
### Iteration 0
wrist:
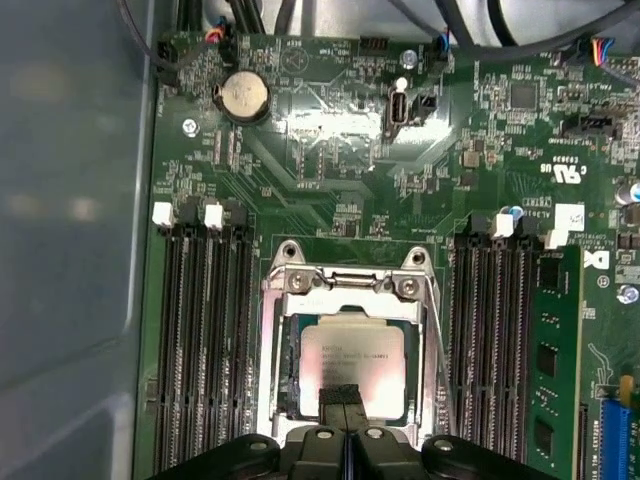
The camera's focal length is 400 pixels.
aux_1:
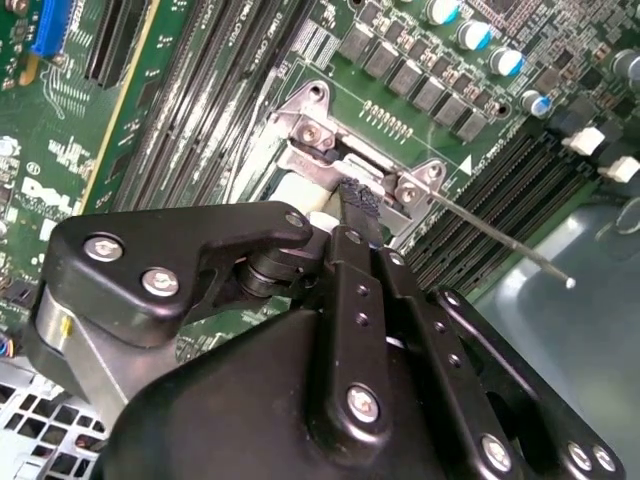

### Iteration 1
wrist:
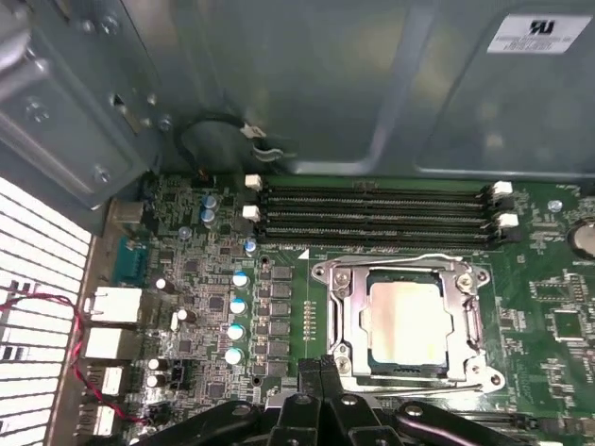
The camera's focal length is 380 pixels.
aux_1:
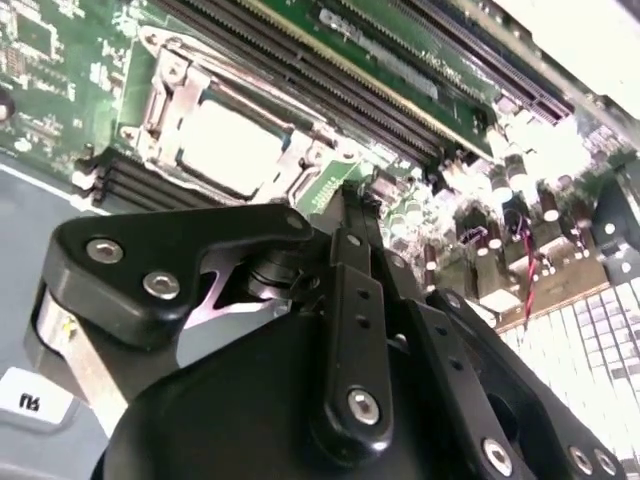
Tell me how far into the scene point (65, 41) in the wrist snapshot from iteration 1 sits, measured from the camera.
About 12.2 centimeters.

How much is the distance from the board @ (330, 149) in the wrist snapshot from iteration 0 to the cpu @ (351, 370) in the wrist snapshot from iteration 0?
They're about 9.4 centimeters apart.

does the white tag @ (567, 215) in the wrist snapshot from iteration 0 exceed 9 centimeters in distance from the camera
yes

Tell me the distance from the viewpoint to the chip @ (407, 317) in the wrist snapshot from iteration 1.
The chip @ (407, 317) in the wrist snapshot from iteration 1 sits about 20.0 centimeters away.

